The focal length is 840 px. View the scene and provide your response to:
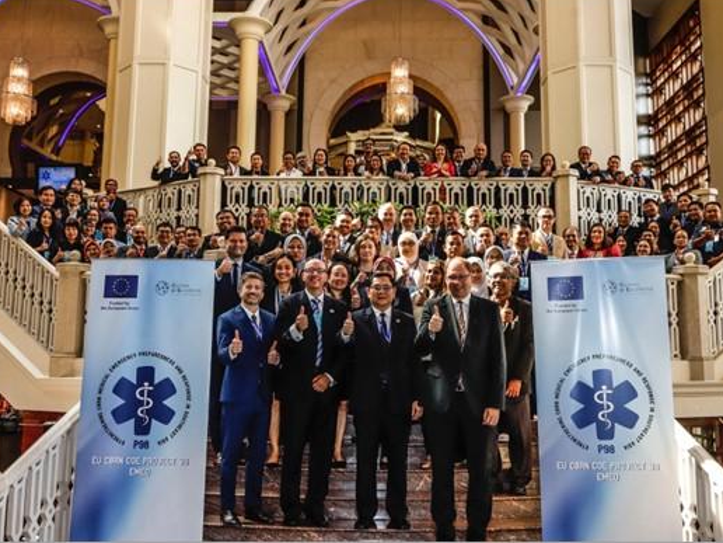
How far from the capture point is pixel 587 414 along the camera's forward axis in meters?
4.40

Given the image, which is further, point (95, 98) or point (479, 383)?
point (95, 98)

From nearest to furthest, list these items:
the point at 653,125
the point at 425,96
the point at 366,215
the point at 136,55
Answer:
1. the point at 366,215
2. the point at 136,55
3. the point at 653,125
4. the point at 425,96

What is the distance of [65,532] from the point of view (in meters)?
4.86

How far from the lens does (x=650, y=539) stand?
13.9ft

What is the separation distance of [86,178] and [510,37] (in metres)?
9.29

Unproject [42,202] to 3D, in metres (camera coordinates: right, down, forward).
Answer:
(-3.04, -0.65, 8.00)

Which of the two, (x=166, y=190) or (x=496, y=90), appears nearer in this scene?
(x=166, y=190)

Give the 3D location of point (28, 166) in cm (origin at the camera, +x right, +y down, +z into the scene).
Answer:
(-712, -225, 1796)

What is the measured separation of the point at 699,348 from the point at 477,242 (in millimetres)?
1890

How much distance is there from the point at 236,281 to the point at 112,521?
1.92 metres

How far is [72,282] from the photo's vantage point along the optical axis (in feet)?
21.2

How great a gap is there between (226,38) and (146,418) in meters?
12.3

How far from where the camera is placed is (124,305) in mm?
4588

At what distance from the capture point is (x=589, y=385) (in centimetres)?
444

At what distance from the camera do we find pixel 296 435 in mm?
4517

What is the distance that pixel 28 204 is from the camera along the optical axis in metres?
7.63

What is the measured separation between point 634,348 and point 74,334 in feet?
13.7

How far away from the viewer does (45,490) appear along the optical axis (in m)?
4.64

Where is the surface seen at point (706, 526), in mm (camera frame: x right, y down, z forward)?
(1825, 1347, 4428)

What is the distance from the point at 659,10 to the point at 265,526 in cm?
1391

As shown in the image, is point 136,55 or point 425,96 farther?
point 425,96

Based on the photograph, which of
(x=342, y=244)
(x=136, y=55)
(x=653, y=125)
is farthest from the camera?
(x=653, y=125)
